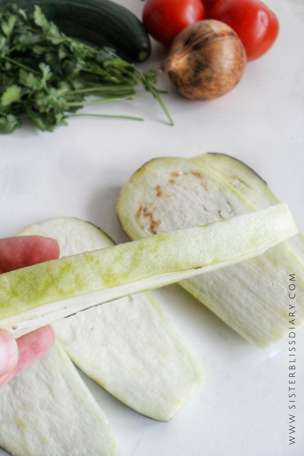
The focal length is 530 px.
What would you say the width of the onion at (205,59) is?
A. 3.5 cm B. 6.8 cm C. 13.2 cm
B
